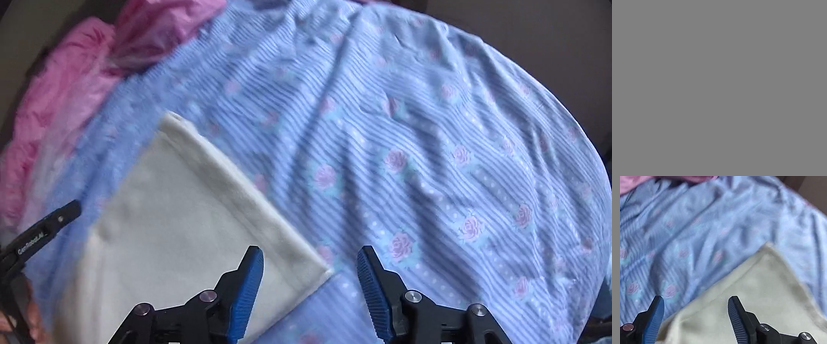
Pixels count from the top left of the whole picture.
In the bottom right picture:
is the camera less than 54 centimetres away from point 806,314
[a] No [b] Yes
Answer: [b]
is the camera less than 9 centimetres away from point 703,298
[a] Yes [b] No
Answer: [b]
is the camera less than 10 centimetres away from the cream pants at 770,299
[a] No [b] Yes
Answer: [a]
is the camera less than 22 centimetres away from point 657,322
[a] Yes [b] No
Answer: [a]
